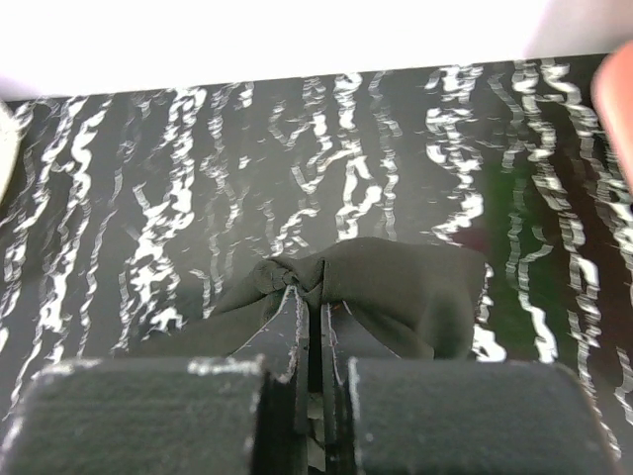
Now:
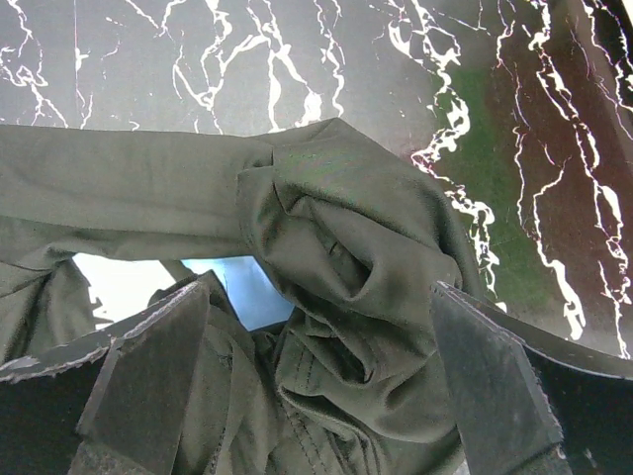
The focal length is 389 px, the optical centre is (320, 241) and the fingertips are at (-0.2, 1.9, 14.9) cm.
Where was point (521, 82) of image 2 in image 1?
[520, 182]
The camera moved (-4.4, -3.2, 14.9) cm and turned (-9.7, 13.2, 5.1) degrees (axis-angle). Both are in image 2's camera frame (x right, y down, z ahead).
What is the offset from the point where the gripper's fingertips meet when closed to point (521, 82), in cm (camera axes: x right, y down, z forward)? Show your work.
Same point in image 1: (520, 182)
Lens distortion: small
With the camera's turn undone = (520, 182) rotated by (9.7, -13.2, -5.1) degrees = (414, 107)
Parallax in x = 414 - 521 = -107 px
Pixels from centre = 414 - 320 = 94 px
Depth = (focal length × move right - pixels from centre × move ahead) / parallax = (389 × (-4.4) - 94 × 14.9) / (-107) = (-1711.6 - 1400.6) / (-107) = -3112.2 / (-107) = 29.1 cm
Right of the camera ≈ 15.3 cm
Down from the camera ≈ -12.1 cm
From the fingertips = (right, down, depth) - fingertips = (15.3, -12.1, 29.1) - (-0.2, 1.9, 14.9) = (15.5, -14.0, 14.2) cm
Would closing now pinch that exact spot? no
